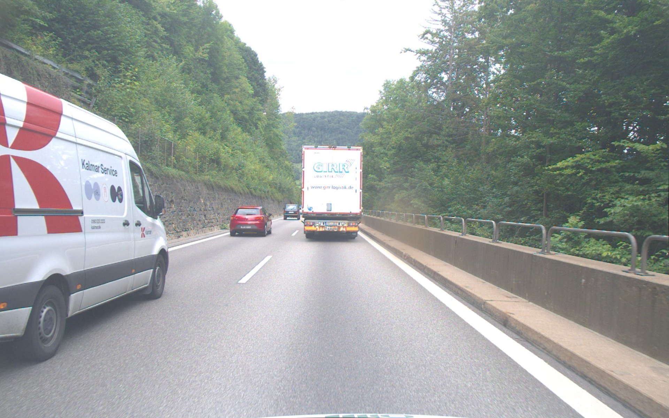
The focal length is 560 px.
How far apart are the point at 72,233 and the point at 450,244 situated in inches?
395

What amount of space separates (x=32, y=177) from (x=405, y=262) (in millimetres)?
11512

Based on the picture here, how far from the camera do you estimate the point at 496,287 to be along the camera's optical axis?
9691 millimetres

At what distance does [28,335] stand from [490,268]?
315 inches

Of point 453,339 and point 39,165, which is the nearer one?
point 39,165

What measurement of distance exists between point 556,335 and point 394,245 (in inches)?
551

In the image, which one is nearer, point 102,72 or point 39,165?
point 39,165

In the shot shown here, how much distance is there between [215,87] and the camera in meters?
59.5

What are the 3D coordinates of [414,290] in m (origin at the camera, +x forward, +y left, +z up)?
(10.32, -1.37, -1.48)

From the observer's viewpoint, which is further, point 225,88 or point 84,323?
point 225,88

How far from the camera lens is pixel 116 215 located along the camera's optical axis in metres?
7.08

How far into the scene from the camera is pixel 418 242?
18777mm

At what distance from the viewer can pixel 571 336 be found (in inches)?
237

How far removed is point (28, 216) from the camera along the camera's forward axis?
16.3 feet

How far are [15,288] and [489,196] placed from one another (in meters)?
26.5

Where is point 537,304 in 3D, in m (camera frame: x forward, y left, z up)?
(8.13, -2.85, -1.36)

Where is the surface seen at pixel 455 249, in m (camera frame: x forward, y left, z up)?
(13.60, -2.81, -1.02)

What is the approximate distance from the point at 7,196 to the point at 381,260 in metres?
12.1

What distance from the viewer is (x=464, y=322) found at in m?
7.55

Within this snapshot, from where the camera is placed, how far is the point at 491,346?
6.29 metres

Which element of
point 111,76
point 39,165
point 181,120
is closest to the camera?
point 39,165

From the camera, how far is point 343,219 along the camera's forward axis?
88.3 feet

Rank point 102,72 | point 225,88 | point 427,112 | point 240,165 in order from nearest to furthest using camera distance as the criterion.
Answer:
point 102,72
point 240,165
point 427,112
point 225,88
